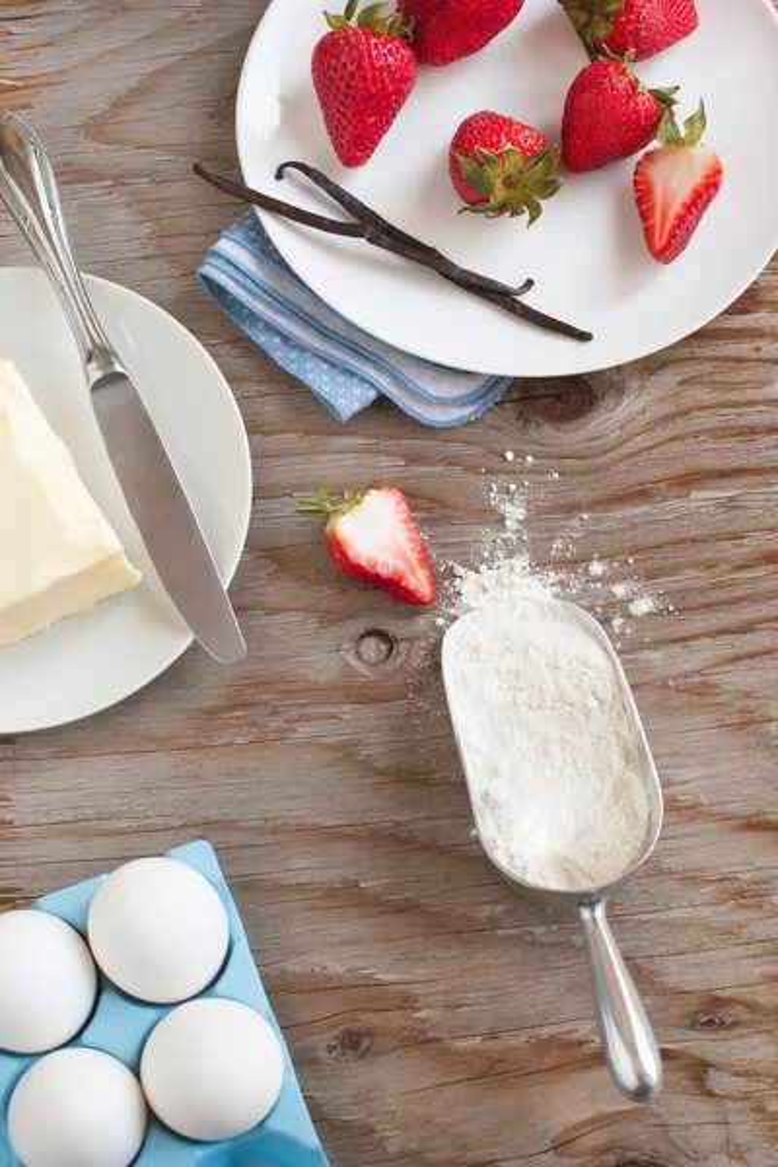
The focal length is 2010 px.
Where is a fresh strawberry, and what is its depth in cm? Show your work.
Position in the image: (675, 187)
Opposite edges: (660, 261), (701, 102)
Span in the image = sqrt((701 - 660)^2 + (261 - 102)^2) = 164 px
Real span: about 5.6 cm
Depth = focal length * real span / span in the image = 2010 * 5.6 / 164 = 68.6 cm
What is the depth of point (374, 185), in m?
0.70
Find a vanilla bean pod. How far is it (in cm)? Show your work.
Position in the image: (401, 249)
Opposite edges: (195, 164), (588, 335)
Span in the image = sqrt((588 - 195)^2 + (335 - 164)^2) = 429 px
Real span: about 14.6 cm
Depth = focal length * real span / span in the image = 2010 * 14.6 / 429 = 68.4 cm
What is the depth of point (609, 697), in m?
0.65
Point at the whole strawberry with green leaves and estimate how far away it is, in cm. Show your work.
Position in the image: (609, 115)
Opposite edges: (563, 160), (642, 86)
Span in the image = sqrt((642 - 563)^2 + (160 - 86)^2) = 108 px
Real span: about 3.7 cm
Depth = focal length * real span / span in the image = 2010 * 3.7 / 108 = 68.9 cm
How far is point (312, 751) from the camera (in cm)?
66.6
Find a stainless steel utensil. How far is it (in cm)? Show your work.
Position in the image: (592, 905)
Opposite edges: (526, 601), (642, 1099)
Span in the image = sqrt((642 - 526)^2 + (1099 - 601)^2) = 511 px
Real span: about 15.3 cm
Depth = focal length * real span / span in the image = 2010 * 15.3 / 511 = 60.2 cm
